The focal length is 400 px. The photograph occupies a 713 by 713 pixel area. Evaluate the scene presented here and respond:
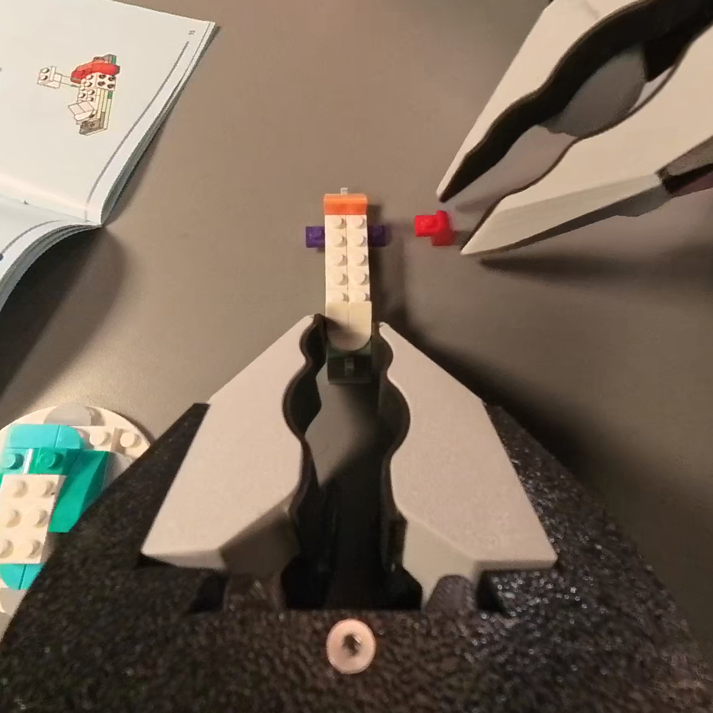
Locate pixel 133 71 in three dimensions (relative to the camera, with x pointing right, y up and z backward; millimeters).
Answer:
(-107, 136, -194)

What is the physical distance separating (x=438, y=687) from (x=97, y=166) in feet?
0.684

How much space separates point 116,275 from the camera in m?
0.158

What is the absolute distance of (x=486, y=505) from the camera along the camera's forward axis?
2.83 inches

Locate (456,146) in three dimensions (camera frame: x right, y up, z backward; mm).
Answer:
(46, 97, -191)

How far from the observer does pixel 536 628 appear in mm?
55

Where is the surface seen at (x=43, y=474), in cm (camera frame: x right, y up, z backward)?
(-9.3, -3.5, -11.6)

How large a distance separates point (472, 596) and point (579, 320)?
0.449 feet

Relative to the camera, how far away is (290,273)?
0.536 feet

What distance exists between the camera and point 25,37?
0.643 ft

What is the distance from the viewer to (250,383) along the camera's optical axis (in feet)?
0.327

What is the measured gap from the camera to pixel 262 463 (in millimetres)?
78

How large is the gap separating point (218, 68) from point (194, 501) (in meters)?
0.213

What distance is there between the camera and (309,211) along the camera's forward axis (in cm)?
17.4

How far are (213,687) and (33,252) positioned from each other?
153mm

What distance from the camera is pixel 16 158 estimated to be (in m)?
0.167
